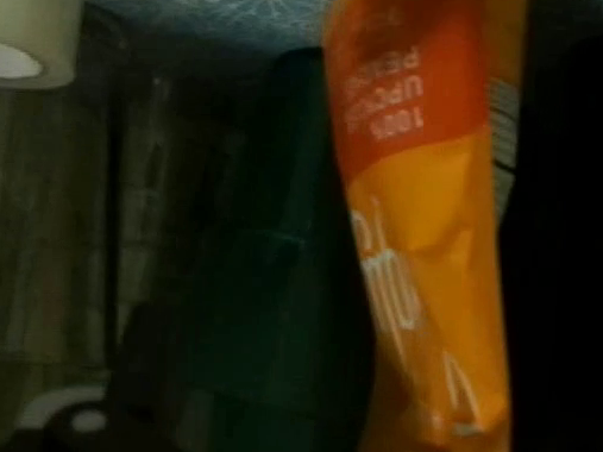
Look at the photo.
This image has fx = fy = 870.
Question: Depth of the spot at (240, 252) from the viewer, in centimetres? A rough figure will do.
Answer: 33

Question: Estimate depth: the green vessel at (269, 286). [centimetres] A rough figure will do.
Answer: 32

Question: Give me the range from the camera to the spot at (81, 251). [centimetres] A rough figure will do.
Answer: 36

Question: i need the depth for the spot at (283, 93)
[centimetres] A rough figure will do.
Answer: 35

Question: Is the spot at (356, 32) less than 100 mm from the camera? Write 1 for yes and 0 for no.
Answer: 0

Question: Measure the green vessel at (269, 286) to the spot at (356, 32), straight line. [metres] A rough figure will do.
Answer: 0.11

